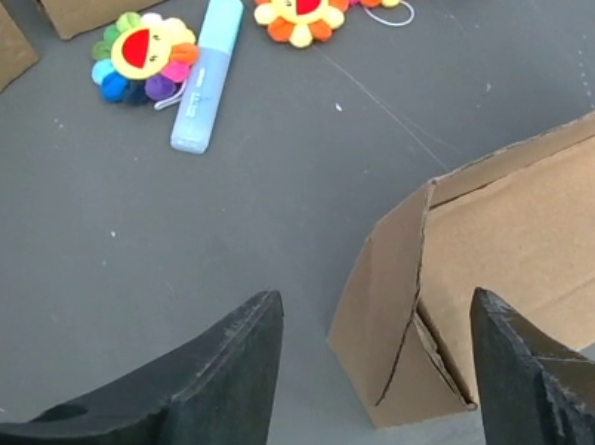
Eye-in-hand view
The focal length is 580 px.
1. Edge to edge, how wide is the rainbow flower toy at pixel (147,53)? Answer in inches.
2.7 in
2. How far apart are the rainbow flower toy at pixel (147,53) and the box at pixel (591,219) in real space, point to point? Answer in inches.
12.1 in
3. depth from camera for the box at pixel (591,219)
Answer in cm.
18.8 cm
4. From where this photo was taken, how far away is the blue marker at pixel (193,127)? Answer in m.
0.367 m
